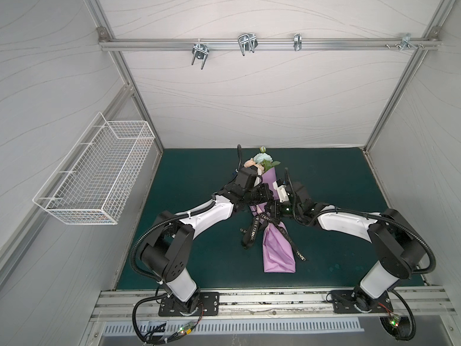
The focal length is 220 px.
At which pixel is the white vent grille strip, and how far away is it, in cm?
(112, 327), 70.9 cm
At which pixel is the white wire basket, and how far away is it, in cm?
(93, 184), 69.4 cm
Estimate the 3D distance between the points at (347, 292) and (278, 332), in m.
0.277
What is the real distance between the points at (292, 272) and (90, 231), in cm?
71.8
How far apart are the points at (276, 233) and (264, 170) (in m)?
0.341
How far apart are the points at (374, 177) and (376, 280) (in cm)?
68.5
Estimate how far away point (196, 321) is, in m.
0.714
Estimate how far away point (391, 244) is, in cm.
47.1
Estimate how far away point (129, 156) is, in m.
0.662
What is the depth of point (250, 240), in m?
0.875
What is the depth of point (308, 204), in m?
0.721
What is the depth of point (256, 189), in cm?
79.9
